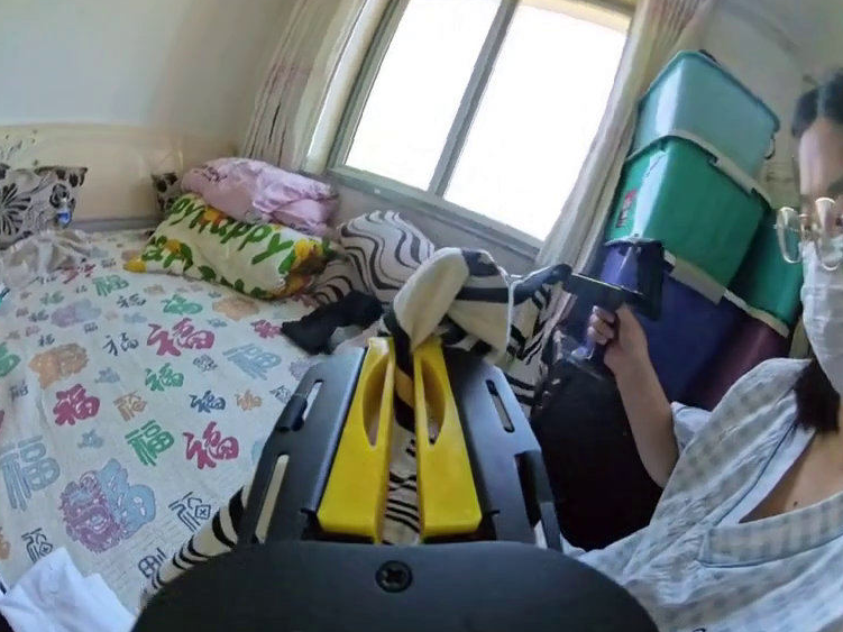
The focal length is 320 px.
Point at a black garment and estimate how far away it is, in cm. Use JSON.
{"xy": [314, 331], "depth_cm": 104.1}
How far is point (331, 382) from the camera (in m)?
0.096
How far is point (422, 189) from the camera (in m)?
1.617
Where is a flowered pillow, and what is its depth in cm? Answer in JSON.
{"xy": [265, 260], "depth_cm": 117.9}
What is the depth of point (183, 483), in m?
0.464
